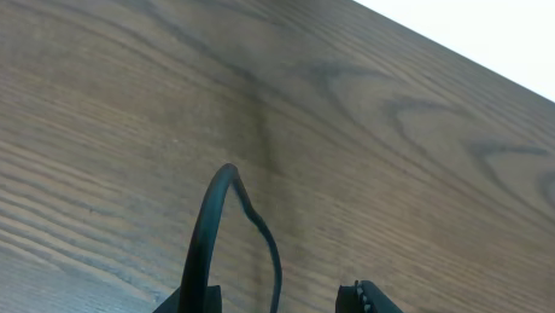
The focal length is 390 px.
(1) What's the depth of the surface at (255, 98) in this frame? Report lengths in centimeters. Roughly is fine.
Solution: Somewhere near 38 centimeters.
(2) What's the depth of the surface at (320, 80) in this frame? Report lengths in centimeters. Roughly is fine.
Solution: Somewhere near 40 centimeters.
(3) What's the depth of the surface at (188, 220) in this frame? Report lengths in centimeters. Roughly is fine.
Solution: Somewhere near 34 centimeters.
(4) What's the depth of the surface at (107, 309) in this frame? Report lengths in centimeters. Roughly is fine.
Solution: Somewhere near 32 centimeters.
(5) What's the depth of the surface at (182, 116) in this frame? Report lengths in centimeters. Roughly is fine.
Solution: Somewhere near 36 centimeters.
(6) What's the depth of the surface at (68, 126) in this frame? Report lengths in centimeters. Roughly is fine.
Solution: Somewhere near 34 centimeters.
